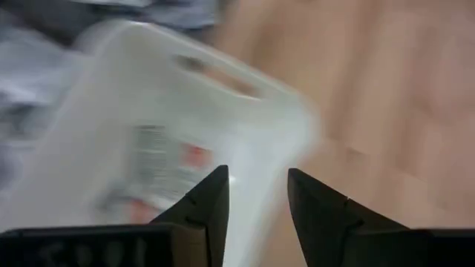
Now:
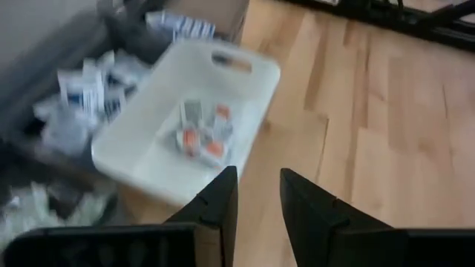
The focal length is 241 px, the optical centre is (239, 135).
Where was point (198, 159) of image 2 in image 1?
hidden
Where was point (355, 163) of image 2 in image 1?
hidden
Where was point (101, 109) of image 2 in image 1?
out of view
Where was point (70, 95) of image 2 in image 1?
out of view
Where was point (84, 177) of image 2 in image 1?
out of view
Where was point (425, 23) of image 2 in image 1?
out of view
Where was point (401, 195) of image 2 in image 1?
out of view
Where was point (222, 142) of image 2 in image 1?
hidden
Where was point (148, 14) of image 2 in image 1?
out of view
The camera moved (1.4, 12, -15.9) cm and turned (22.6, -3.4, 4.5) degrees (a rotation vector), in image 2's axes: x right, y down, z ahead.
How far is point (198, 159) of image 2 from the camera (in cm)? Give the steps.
Same point in image 1: hidden, so can't triangulate
Depth by eye: about 30.1 cm
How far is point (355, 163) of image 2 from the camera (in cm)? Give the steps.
Same point in image 1: hidden, so can't triangulate
Depth by eye: about 31.9 cm
